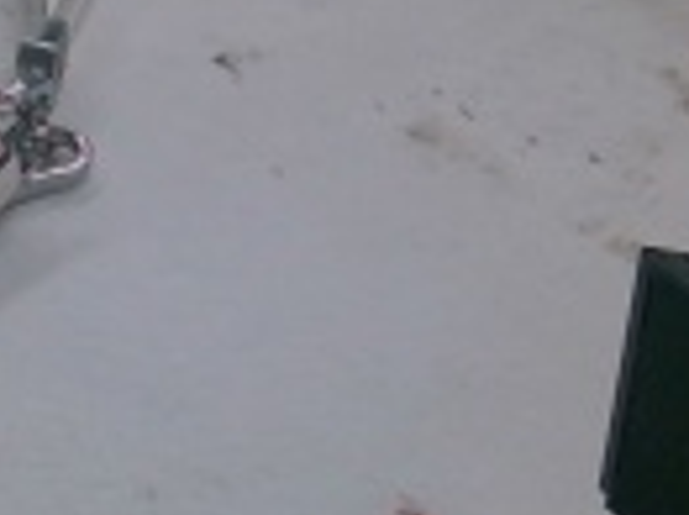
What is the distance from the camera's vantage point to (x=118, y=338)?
0.679 ft

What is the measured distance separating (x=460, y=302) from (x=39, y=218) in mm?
85

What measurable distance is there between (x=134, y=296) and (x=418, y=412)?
0.057 metres

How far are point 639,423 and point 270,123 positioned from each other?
0.171 m

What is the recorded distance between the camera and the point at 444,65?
0.300m

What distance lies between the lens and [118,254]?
224 millimetres

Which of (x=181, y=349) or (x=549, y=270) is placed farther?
(x=549, y=270)

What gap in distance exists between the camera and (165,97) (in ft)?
0.879

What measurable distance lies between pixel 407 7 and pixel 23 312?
6.07 inches

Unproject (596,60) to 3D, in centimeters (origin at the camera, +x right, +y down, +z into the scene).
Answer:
(6.2, -5.0, 31.4)

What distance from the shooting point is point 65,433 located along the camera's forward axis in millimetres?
189

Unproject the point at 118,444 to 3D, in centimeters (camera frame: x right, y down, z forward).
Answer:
(-3.8, 3.2, 18.9)

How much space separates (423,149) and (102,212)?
77 mm

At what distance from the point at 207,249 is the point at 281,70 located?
7.1cm

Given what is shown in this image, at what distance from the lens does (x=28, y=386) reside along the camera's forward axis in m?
0.194

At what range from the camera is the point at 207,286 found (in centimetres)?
22.2

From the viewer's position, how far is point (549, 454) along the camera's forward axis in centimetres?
20.9

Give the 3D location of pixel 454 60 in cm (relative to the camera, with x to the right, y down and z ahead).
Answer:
(2.6, -4.9, 30.2)

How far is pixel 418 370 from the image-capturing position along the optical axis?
217 millimetres
